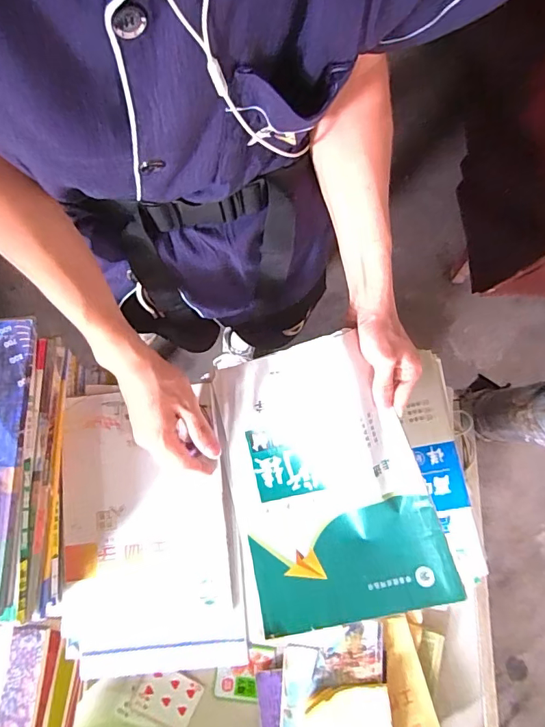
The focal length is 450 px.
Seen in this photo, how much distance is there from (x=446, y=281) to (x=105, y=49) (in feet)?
4.53

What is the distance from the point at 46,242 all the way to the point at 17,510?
270mm

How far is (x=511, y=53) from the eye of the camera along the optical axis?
1.00m

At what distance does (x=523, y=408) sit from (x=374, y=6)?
1.819 ft

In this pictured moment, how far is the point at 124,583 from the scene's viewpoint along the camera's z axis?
509 mm

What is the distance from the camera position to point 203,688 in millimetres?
666

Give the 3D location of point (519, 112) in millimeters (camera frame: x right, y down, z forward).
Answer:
(564, -575, 1006)

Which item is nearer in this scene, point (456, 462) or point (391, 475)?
point (391, 475)

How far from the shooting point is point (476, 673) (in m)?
0.70

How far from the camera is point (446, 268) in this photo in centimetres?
142.9

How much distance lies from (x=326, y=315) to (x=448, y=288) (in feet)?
1.40

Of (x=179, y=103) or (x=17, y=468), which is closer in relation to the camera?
(x=179, y=103)

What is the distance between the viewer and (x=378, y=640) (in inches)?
25.83

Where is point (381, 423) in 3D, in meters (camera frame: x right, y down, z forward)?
(0.117, 0.063, 0.495)

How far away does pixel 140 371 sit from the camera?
1.367 ft

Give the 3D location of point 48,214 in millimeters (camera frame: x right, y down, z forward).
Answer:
(-190, -127, 365)

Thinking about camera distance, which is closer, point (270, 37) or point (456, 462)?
point (270, 37)

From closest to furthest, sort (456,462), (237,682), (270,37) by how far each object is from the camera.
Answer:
(270,37)
(456,462)
(237,682)

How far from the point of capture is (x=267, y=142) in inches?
12.92

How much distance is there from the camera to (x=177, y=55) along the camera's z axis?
225 millimetres

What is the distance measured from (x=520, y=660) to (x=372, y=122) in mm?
1428

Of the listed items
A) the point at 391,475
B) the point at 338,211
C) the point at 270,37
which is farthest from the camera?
the point at 391,475

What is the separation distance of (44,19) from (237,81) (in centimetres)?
10.3
